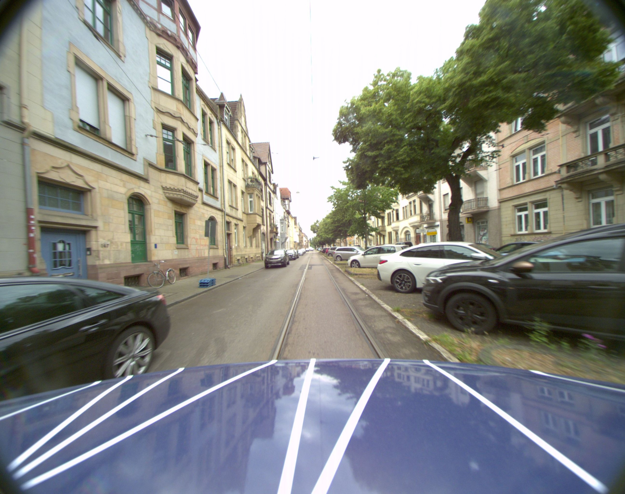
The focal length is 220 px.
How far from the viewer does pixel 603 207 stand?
37.2ft

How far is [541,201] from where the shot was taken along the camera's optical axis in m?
14.5

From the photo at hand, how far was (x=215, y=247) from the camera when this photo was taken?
52.6 feet

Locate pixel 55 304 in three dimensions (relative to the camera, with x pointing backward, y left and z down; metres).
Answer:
(-2.13, 2.51, 0.53)

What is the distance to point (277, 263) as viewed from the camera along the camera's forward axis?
18114mm

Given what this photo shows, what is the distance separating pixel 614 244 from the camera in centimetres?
259

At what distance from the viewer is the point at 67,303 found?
7.30 feet

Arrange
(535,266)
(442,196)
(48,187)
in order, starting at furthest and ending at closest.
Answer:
(442,196)
(48,187)
(535,266)

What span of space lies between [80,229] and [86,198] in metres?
1.06

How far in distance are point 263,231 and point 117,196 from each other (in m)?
22.8

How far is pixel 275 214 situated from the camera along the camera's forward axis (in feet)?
134

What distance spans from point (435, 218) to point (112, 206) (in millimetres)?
28846

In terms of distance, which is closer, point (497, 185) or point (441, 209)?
point (497, 185)

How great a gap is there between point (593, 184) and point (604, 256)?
14.8m

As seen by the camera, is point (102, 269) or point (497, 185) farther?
point (497, 185)

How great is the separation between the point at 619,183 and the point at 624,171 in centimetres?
62

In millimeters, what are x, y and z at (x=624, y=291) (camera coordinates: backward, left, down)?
(-2413, -3422, 459)

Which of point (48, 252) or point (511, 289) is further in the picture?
point (48, 252)

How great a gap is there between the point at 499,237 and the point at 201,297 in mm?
21314

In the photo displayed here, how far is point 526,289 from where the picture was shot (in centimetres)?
290

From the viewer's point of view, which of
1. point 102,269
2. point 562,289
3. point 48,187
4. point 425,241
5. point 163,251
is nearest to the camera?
point 562,289

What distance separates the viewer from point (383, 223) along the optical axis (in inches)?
1847

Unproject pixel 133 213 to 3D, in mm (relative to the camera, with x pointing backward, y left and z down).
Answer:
(-9389, 7695, -1540)
